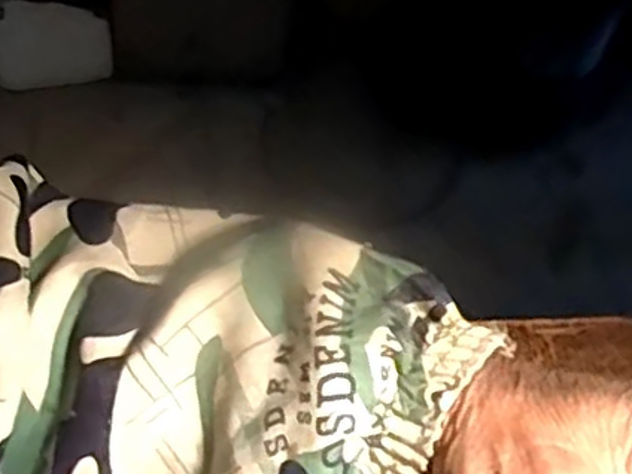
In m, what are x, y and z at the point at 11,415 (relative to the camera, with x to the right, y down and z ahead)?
(-0.105, 0.061, 0.309)

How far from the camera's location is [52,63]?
5.034ft

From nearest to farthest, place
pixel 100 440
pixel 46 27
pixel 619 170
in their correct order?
pixel 100 440, pixel 46 27, pixel 619 170

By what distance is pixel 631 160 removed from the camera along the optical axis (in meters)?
1.72

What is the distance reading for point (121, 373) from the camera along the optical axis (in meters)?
0.29

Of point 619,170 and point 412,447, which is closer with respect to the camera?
point 412,447

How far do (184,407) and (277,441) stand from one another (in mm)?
46

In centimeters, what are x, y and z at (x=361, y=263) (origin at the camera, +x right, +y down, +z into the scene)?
(1.4, 0.8, 29.8)

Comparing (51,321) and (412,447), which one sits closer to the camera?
(412,447)

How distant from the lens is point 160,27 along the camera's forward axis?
1.51 meters

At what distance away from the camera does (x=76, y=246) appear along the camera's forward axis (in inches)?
12.73

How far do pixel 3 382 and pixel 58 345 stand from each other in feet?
0.07

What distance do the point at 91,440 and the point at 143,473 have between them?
0.02 meters

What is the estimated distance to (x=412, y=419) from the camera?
0.27m

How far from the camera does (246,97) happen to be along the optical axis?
171.1 cm

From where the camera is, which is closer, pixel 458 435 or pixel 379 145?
pixel 458 435

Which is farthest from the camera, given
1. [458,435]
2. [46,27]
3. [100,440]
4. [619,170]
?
[619,170]

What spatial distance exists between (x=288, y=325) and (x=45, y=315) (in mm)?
90

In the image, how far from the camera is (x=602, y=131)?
1734mm

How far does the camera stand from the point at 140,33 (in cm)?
151.8

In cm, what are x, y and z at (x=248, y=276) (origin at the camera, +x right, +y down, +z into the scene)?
(-2.2, 1.3, 29.6)

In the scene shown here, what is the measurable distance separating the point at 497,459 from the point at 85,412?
132 mm

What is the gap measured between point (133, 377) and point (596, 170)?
1.53 m
